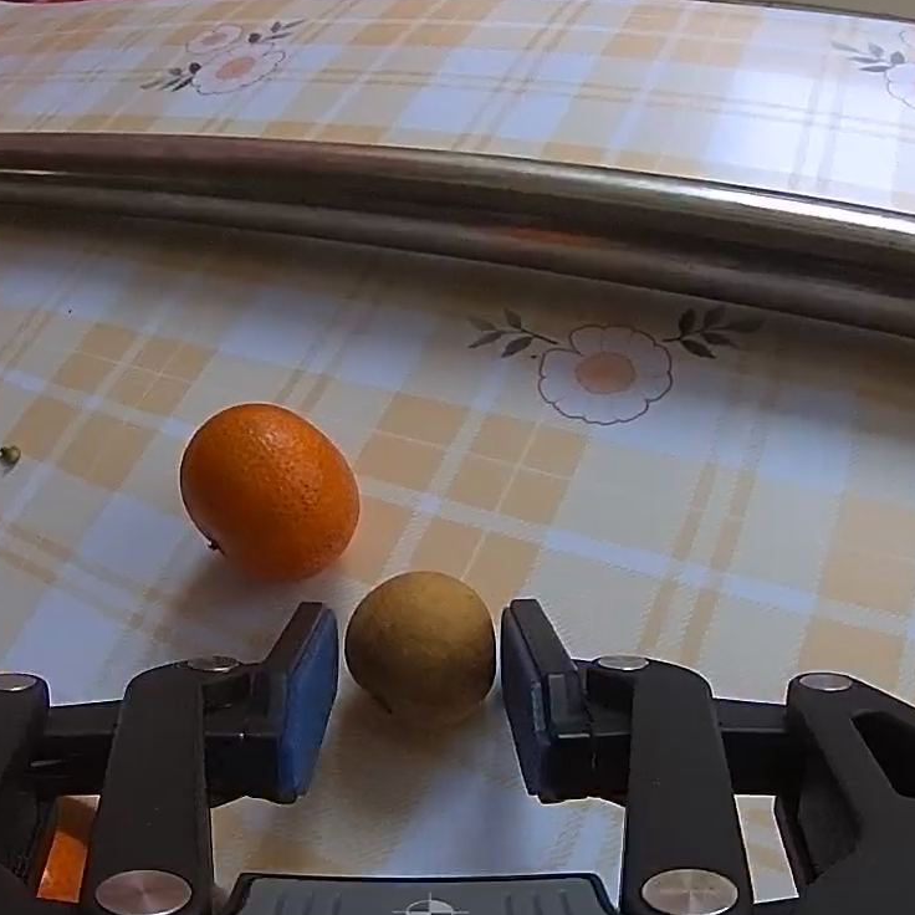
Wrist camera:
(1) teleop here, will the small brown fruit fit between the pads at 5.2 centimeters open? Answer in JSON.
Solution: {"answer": true}
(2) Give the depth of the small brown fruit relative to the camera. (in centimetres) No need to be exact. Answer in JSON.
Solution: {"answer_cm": 15}
